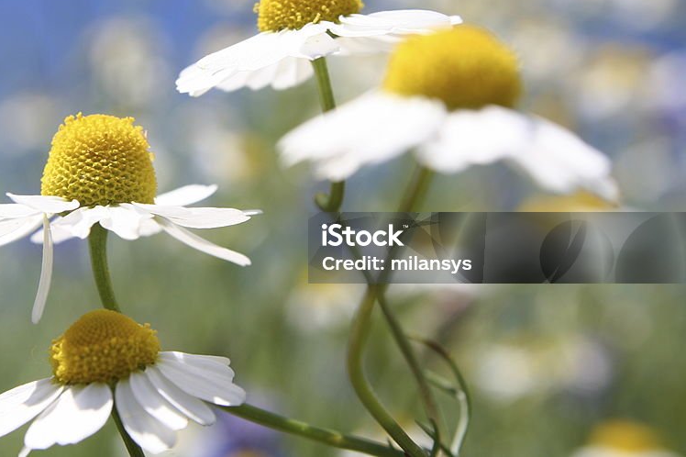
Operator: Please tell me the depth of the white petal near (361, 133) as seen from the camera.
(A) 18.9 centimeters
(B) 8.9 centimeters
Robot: B
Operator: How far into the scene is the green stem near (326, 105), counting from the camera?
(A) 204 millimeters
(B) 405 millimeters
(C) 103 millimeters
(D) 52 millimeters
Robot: C
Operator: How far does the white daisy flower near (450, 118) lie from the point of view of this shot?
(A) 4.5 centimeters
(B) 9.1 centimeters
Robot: B
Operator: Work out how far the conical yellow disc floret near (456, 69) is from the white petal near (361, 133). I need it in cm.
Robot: 0.9 centimeters
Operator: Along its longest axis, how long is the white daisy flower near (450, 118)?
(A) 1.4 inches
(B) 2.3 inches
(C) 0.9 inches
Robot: C
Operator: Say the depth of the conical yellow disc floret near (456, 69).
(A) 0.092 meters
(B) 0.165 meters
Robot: A
